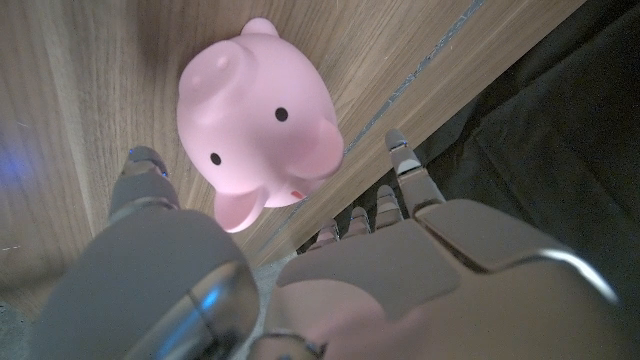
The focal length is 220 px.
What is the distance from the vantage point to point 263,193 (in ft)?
0.485

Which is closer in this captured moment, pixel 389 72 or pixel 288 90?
pixel 288 90

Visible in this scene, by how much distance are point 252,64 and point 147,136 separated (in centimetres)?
14.3

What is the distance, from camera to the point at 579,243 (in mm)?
381

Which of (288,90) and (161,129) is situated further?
(161,129)

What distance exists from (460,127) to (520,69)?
130 millimetres

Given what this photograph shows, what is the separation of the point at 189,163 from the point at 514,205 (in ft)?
1.876

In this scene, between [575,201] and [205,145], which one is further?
[575,201]

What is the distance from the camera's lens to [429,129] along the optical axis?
510 millimetres

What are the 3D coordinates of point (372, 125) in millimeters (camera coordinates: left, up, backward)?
(-98, 95, -380)

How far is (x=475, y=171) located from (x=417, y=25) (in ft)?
1.188

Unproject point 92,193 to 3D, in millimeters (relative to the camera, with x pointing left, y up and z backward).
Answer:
(232, -7, -231)

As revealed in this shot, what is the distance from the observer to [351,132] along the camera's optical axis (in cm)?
36.8

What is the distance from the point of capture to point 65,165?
19.4 cm

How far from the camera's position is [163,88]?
0.584ft

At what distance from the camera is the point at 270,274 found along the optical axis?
100.3cm

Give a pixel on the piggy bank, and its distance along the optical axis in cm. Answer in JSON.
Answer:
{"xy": [258, 119], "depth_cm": 13.2}

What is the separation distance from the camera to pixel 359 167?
0.508 metres
